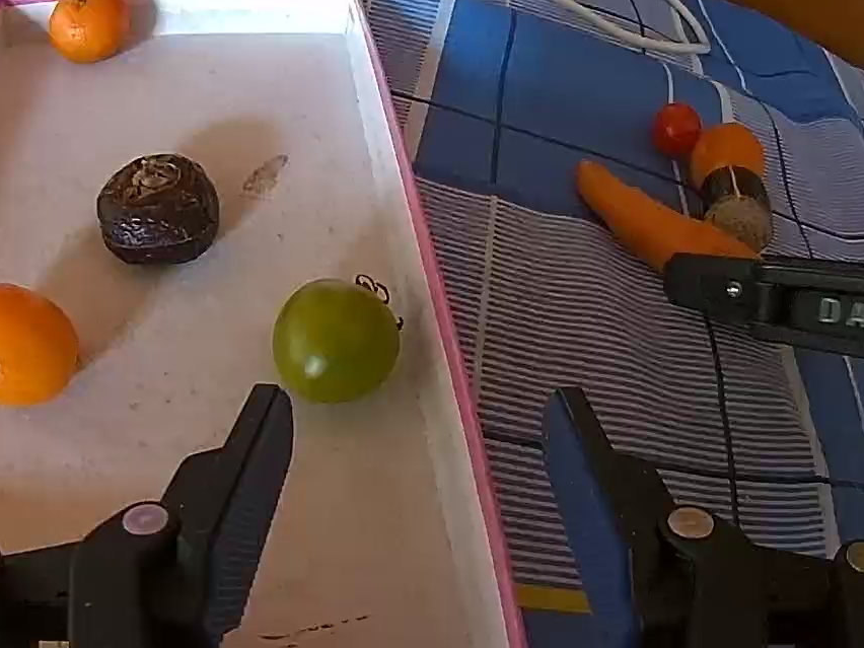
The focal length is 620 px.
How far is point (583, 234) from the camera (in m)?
0.242
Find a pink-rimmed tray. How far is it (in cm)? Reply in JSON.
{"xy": [382, 625], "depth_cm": 12.8}
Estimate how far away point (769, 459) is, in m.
0.181
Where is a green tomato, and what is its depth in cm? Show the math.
Location: (332, 332)
Endpoints: (272, 340), (399, 340)
Span in pixels = 399 - 272 = 127 px
Real span: about 3.3 cm
Distance from the camera = focal length * real span / span in pixels = 620 * 3.3 / 127 = 16.1 cm
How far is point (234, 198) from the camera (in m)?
0.214
